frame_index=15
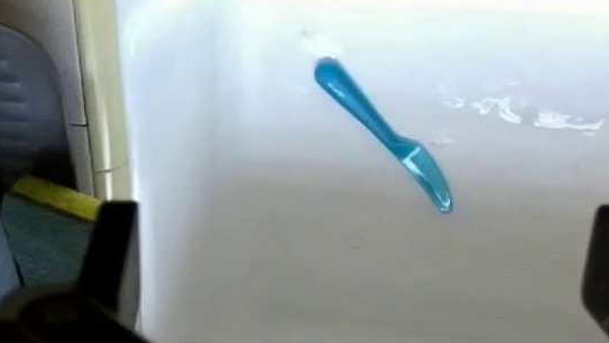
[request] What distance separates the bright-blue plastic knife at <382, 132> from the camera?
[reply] 683 mm.
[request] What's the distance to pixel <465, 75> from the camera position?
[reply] 655 mm.
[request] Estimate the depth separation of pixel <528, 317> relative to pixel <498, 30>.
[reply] 143 mm.
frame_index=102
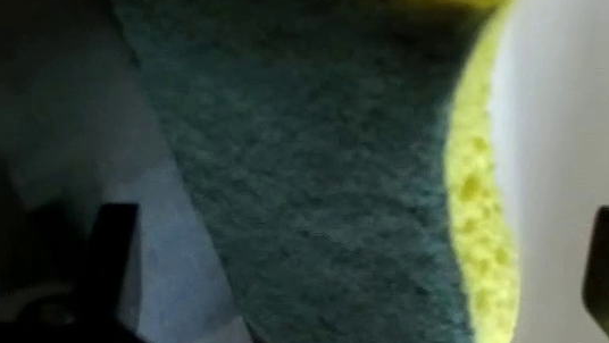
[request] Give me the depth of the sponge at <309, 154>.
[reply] 150 mm.
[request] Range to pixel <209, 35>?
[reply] 146 mm.
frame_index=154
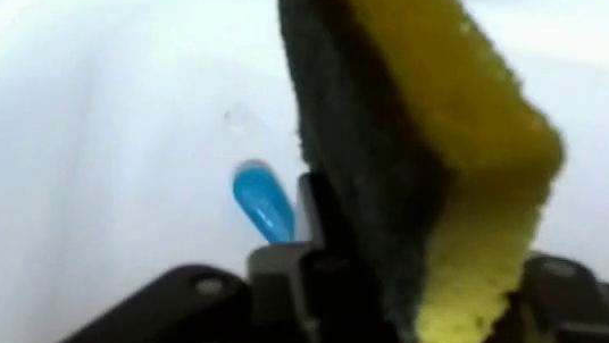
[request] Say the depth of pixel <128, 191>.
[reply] 406 mm.
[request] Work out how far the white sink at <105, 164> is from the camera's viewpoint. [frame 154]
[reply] 393 mm.
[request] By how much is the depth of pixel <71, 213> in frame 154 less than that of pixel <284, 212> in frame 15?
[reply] 349 mm.
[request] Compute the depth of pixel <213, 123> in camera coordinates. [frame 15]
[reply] 673 mm.
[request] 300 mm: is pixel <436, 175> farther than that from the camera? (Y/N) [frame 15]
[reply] Y.
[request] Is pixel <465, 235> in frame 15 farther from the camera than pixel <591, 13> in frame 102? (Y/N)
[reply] Y.
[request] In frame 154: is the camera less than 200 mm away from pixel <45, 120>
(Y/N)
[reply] N.
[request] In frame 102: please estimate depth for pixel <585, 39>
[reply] 376 mm.
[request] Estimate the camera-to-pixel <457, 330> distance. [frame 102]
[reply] 160 mm.
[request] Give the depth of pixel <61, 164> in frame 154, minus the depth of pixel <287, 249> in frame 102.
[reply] 181 mm.
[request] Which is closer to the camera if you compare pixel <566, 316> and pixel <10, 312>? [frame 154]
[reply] Pixel <566, 316>.
